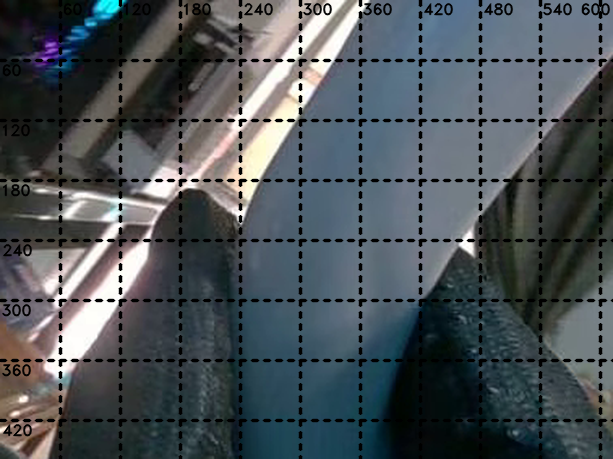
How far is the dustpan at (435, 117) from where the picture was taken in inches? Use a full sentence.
The camera is separated from the dustpan at (435, 117) by 2.5 inches.
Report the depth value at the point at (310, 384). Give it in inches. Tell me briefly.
The depth of the point at (310, 384) is 2.7 inches.
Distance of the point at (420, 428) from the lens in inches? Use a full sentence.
The distance from the camera to the point at (420, 428) is 2.6 inches.
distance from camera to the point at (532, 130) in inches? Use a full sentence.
From the viewpoint of this photo, the point at (532, 130) is 2.6 inches away.
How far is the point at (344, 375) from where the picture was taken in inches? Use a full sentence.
In this image, the depth of the point at (344, 375) is roughly 2.7 inches.
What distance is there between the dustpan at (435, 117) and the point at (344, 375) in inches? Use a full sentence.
Going straight from the dustpan at (435, 117) to the point at (344, 375) covers 1.1 inches.
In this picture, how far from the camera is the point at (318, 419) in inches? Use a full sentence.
Relative to the camera, the point at (318, 419) sits at a depth of 2.8 inches.
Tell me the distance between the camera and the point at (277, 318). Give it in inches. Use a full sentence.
From where the picture was taken, the point at (277, 318) is about 2.7 inches away.
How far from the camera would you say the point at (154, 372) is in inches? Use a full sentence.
The z-distance from the camera to the point at (154, 372) is 2.3 inches.
